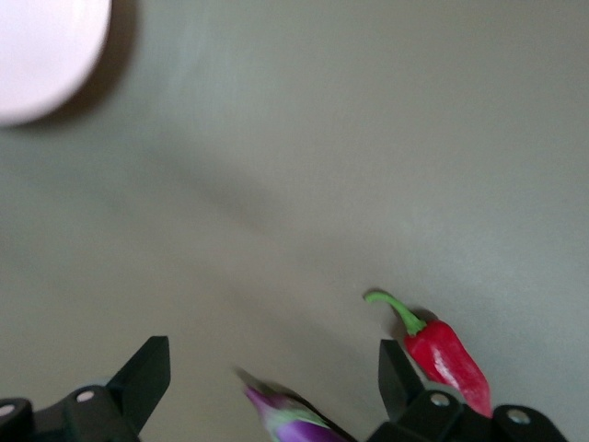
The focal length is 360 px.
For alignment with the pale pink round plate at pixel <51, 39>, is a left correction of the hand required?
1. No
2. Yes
2.
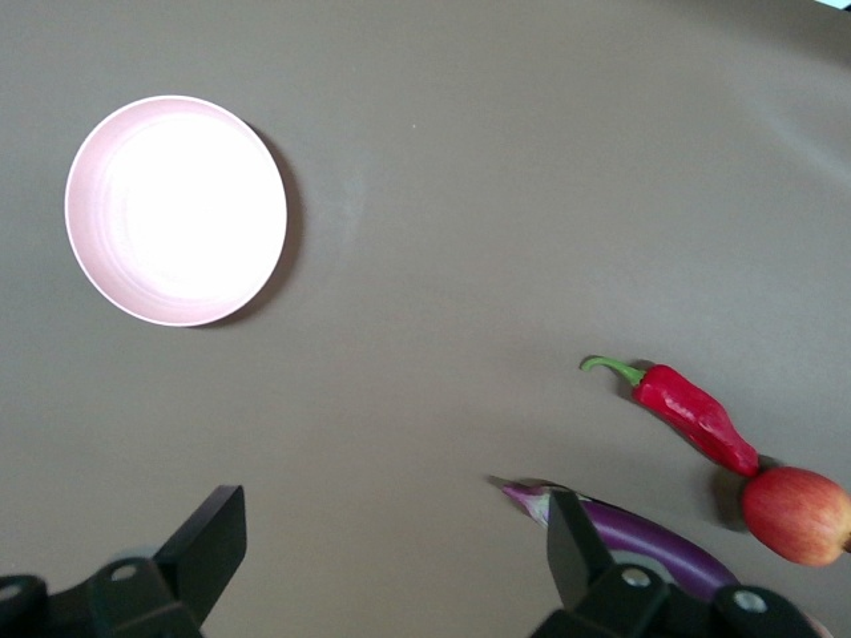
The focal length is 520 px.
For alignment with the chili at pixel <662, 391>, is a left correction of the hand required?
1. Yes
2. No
2.
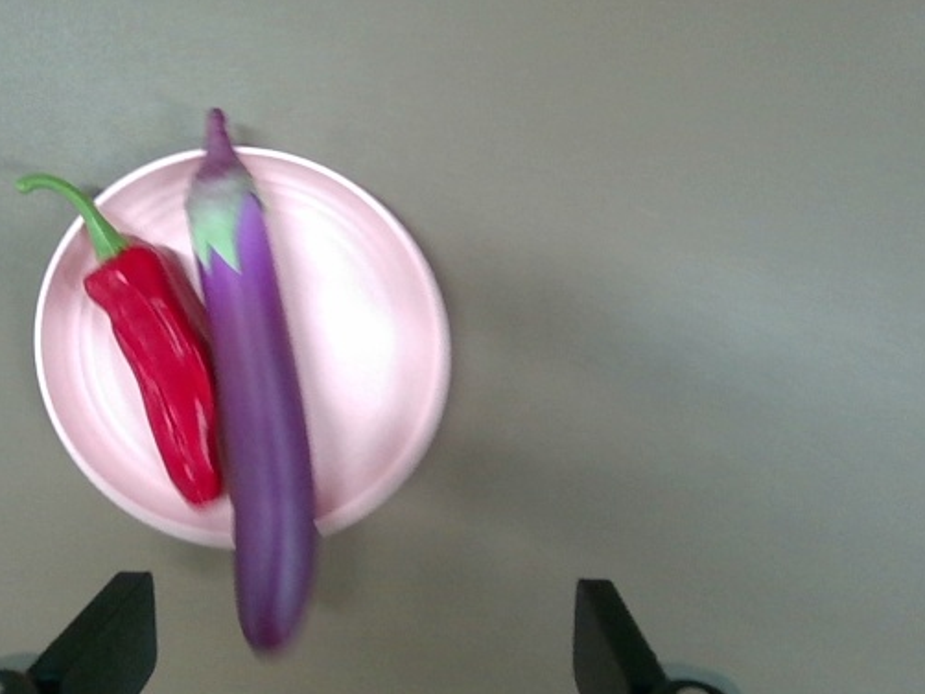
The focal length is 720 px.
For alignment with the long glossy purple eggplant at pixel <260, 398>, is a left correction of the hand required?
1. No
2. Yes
2.
